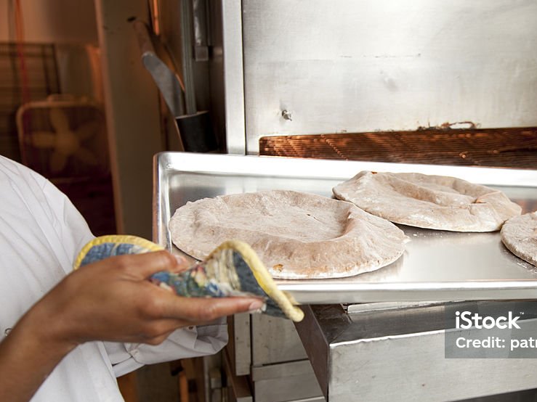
[INFO] length (the flatbread located at (291, 233)): 237 mm
[INFO] the flatbread located at (291, 233)-the patterned oven mitt closer to camera: the patterned oven mitt
